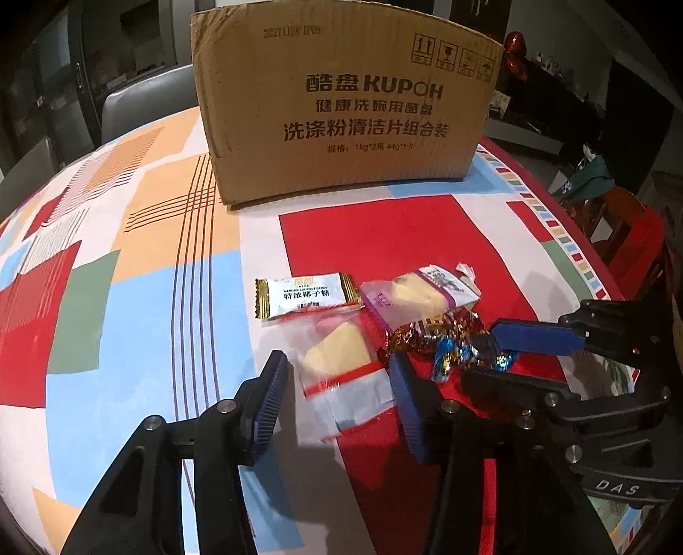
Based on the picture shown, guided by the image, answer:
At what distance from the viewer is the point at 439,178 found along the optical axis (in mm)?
231

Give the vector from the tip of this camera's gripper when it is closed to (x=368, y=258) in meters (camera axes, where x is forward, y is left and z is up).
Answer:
(0.036, -0.020, 0.055)

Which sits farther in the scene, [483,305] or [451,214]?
[451,214]

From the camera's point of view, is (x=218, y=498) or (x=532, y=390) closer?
(x=218, y=498)

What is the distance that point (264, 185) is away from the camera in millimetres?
177

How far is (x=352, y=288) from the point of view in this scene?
150 millimetres

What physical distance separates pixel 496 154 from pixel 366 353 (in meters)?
0.35

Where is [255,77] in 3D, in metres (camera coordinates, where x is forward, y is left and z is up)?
(0.109, 0.047, 0.123)

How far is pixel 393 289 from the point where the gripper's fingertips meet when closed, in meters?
0.05

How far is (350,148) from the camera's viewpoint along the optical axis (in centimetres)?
17.2

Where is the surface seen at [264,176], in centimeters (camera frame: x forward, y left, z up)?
(17.1, 5.3, 8.1)

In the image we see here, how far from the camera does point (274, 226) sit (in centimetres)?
17.9

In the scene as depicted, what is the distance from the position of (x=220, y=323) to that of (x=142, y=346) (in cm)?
5.5

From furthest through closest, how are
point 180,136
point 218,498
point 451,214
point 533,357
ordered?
point 180,136
point 451,214
point 533,357
point 218,498

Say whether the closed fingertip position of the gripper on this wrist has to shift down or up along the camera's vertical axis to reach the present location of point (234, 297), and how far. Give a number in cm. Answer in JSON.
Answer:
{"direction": "up", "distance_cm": 3.0}

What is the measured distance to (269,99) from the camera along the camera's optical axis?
12.4 cm

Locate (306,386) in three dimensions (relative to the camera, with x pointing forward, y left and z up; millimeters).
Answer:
(119, 15, -46)

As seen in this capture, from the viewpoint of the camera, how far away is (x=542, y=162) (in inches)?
83.72

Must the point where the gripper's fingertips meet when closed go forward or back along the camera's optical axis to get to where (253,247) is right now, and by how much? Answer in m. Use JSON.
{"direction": "forward", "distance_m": 0.037}

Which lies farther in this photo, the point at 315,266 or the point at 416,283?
the point at 315,266

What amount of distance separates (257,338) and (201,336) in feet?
0.11

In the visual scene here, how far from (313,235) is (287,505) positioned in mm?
160

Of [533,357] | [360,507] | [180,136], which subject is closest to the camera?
[360,507]

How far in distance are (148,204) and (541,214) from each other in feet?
1.36

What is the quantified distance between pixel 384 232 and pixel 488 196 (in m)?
0.14

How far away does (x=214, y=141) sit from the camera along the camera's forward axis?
0.14 metres

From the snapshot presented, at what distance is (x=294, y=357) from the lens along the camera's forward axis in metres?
0.13
